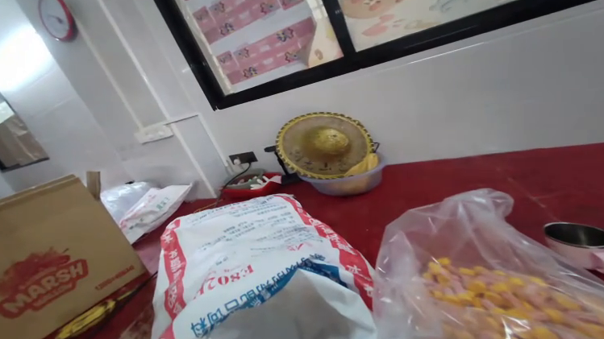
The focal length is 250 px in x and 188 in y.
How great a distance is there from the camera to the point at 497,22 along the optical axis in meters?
0.965

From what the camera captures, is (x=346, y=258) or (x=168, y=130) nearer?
(x=346, y=258)

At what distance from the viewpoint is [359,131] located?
1.209 meters

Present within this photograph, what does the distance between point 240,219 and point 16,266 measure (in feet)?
2.252

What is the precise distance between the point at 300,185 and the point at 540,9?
44.46 inches

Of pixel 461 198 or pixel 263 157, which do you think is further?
pixel 263 157

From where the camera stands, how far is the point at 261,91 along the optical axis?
1254mm

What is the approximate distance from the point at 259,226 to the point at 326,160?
1.553 feet

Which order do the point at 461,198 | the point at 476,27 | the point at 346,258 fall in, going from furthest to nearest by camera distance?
the point at 476,27, the point at 346,258, the point at 461,198

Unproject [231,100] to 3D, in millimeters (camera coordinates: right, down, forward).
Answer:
(-391, -513, 1320)

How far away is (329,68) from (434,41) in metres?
0.377

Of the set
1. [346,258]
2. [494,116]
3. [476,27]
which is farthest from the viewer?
[494,116]

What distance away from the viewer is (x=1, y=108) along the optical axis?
3.453m

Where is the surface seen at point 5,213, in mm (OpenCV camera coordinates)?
(-864, 192, 573)

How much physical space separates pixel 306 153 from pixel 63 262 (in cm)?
100.7

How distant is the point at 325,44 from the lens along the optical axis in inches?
42.46

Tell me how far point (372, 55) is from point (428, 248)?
3.038ft

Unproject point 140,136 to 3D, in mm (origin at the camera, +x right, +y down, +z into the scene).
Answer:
(-952, -241, 1296)

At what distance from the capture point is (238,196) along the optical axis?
4.167ft

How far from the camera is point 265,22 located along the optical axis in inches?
40.95

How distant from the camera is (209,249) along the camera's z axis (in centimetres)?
79.7

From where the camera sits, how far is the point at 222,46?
3.723 ft

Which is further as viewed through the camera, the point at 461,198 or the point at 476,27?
the point at 476,27
